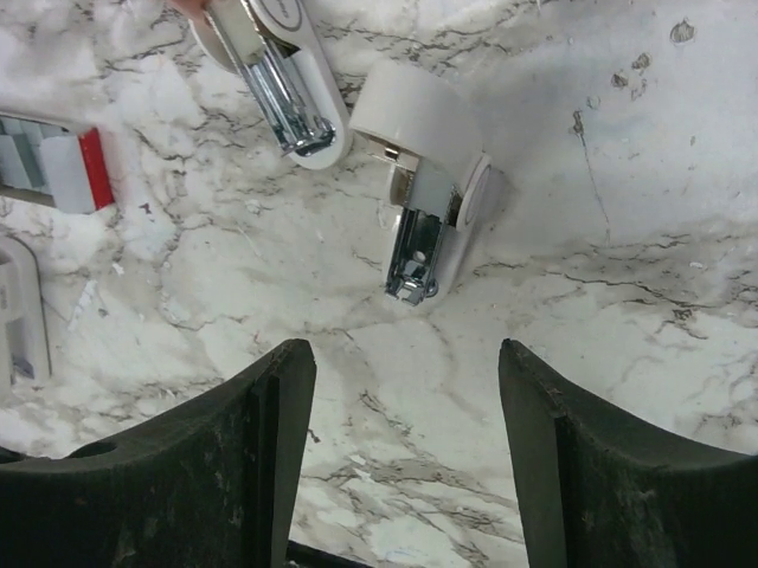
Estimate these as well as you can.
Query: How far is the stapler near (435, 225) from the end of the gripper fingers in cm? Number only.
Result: 4.5
